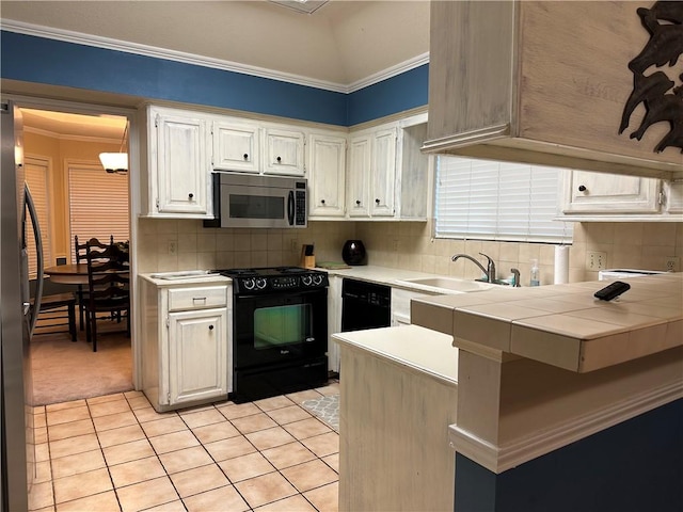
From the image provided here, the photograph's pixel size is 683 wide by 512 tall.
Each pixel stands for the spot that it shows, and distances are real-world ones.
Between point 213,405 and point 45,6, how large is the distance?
9.37 feet

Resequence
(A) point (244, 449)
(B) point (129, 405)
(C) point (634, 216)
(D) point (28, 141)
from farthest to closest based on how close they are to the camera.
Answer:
(D) point (28, 141), (B) point (129, 405), (A) point (244, 449), (C) point (634, 216)

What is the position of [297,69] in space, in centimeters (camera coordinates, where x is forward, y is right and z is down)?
(393, -37, -156)

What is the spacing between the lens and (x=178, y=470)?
2.58 m

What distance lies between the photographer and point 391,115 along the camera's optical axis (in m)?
3.89

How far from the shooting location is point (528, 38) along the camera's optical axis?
2.83 ft

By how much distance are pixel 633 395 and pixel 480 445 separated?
507 millimetres

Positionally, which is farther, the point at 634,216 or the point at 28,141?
the point at 28,141

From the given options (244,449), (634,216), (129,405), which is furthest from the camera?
(129,405)

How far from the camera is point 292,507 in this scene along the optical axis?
2.25 metres

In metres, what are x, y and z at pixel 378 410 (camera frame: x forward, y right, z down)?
(1.61, 0.13, 0.53)

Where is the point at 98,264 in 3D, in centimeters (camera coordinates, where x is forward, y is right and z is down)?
(502, -259, 9)

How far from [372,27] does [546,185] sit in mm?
1709

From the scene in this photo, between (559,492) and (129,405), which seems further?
(129,405)

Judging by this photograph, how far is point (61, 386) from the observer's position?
12.7ft

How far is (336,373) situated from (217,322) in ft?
3.98

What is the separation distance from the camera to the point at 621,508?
50.4 inches

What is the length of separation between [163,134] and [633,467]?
3334mm

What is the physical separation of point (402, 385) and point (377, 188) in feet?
9.00

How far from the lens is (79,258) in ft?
19.1

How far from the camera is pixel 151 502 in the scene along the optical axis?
2.28 meters

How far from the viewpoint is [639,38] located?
1.06m

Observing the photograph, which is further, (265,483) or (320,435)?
(320,435)
